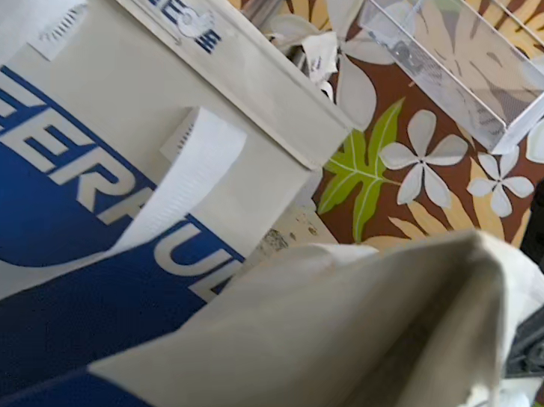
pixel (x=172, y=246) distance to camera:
0.273 metres
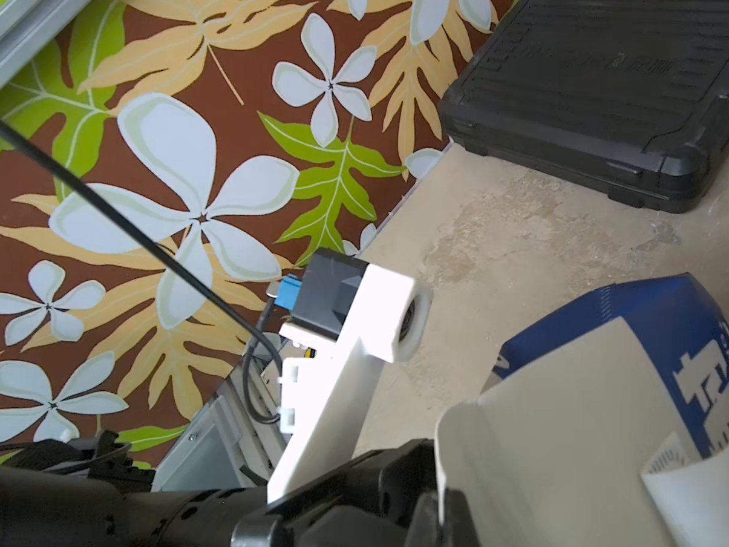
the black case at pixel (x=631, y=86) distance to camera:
0.409 metres
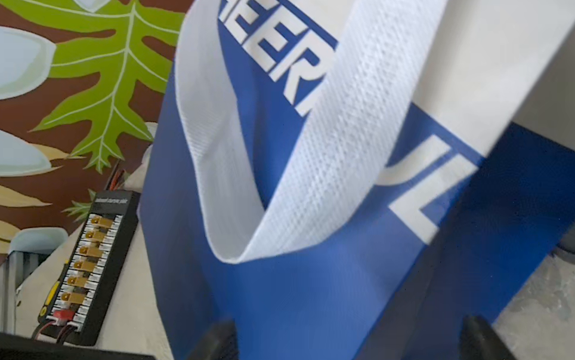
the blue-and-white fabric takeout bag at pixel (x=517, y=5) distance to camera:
0.091 metres
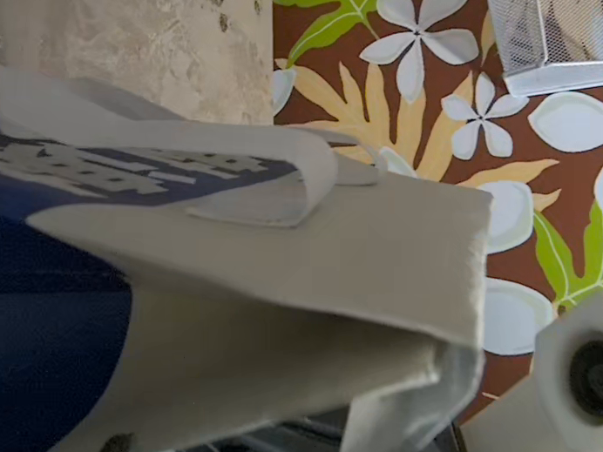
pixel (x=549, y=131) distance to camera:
0.679 metres
